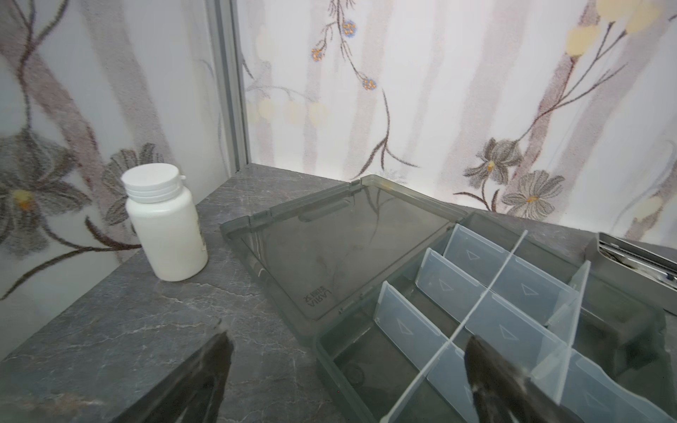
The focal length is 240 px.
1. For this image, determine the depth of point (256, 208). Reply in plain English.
Point (256, 208) has a depth from the camera of 36.7 cm.
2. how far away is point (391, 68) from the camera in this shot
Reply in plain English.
The camera sees point (391, 68) at a depth of 40.2 cm.
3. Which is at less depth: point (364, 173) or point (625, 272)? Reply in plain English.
Of point (364, 173) and point (625, 272), the shallower in depth is point (625, 272).
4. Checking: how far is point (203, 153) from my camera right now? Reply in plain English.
Point (203, 153) is at a depth of 41.0 cm.
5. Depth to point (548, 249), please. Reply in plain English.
Along the camera's viewing axis, point (548, 249) is 29.4 cm out.
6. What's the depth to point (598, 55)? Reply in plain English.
The depth of point (598, 55) is 35.7 cm.
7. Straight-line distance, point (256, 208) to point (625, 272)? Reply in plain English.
The distance of point (256, 208) from point (625, 272) is about 52.5 cm.
